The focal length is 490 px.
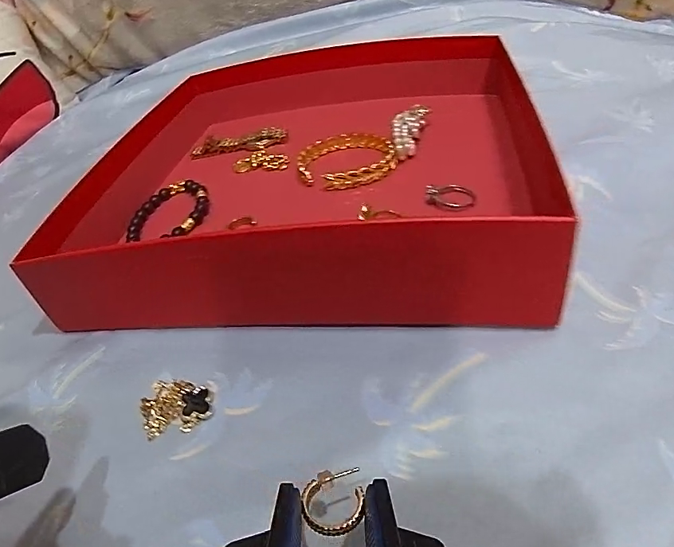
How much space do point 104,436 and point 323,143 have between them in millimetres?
216

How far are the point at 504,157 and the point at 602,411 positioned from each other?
0.172 meters

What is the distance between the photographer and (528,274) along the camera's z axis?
0.161 meters

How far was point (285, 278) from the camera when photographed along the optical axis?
0.597 feet

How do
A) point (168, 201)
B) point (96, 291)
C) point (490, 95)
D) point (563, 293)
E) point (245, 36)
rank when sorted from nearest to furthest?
point (563, 293) < point (96, 291) < point (168, 201) < point (490, 95) < point (245, 36)

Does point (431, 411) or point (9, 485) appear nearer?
point (9, 485)

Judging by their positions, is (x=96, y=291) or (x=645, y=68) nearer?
(x=96, y=291)

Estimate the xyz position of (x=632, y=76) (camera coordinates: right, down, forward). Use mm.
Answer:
(231, -172, 325)

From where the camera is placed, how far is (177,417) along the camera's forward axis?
17.6 cm

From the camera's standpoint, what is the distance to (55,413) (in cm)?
19.1

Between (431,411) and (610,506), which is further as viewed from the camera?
(431,411)

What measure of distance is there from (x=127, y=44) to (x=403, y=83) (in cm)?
43.9

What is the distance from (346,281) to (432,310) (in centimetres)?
3.3

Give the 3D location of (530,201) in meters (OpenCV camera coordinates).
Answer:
(0.097, -0.040, 0.237)

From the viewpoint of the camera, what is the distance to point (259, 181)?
30.2 cm

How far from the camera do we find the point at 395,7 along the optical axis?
19.21 inches

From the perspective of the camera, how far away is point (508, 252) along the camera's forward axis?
157mm

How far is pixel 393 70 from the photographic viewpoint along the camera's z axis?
13.84 inches

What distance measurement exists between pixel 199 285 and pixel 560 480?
0.149 metres

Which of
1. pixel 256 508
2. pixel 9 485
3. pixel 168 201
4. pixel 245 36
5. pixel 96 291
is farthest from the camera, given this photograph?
pixel 245 36

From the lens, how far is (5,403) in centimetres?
20.2

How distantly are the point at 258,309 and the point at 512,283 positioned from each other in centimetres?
9.8

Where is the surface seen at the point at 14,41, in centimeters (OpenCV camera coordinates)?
(-42.6, -34.5, 51.7)
